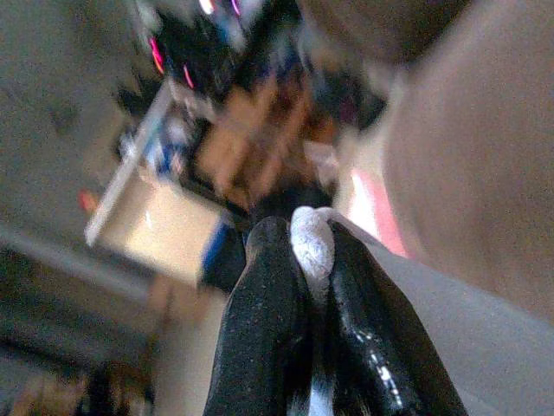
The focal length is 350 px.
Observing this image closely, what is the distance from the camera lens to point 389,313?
0.061 metres

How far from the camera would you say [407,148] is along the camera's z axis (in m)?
0.362

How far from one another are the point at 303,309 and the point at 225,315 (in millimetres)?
14

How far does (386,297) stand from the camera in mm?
64

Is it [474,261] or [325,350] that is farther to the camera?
[474,261]

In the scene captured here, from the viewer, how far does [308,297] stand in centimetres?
6.8

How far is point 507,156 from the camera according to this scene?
0.224m

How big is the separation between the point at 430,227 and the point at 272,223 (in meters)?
0.243

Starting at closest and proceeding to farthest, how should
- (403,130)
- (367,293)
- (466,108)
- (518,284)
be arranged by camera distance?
(367,293)
(518,284)
(466,108)
(403,130)

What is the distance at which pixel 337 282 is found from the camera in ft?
0.217

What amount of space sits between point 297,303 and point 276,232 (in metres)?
0.020

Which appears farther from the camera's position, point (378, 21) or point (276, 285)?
point (378, 21)

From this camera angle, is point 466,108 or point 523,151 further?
point 466,108

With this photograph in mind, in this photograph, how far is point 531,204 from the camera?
0.200 meters

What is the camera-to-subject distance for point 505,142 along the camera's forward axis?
229 millimetres

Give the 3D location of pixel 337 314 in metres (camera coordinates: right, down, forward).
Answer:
(0.011, 0.020, 0.063)

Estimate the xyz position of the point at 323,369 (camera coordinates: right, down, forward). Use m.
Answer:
(0.009, 0.033, 0.070)

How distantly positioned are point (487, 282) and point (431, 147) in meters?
0.134

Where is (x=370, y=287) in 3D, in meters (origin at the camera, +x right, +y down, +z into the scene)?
(0.017, 0.015, 0.064)

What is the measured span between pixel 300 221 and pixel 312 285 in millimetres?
16

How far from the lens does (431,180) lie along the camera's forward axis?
0.299 meters

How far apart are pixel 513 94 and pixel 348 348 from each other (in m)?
0.251

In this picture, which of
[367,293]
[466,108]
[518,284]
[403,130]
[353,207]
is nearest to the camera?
[367,293]
